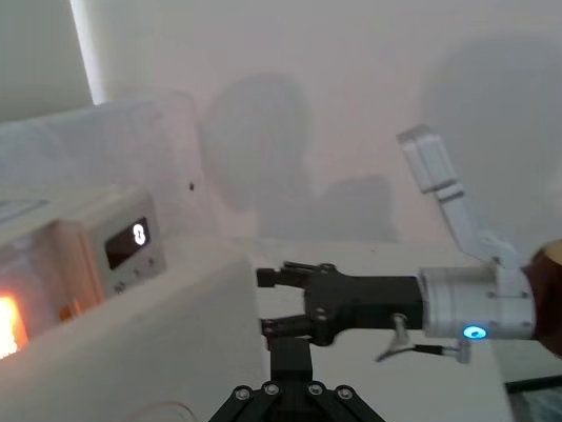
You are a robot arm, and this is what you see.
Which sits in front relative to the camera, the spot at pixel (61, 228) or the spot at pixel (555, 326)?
the spot at pixel (61, 228)
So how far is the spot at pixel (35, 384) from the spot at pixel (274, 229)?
0.976 meters
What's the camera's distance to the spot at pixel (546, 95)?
0.955 meters
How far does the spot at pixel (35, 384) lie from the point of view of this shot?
0.132 meters
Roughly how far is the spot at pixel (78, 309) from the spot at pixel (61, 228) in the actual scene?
0.063 meters
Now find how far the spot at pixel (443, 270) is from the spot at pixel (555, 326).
0.085 meters
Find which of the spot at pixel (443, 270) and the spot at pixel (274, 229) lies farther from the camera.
the spot at pixel (274, 229)
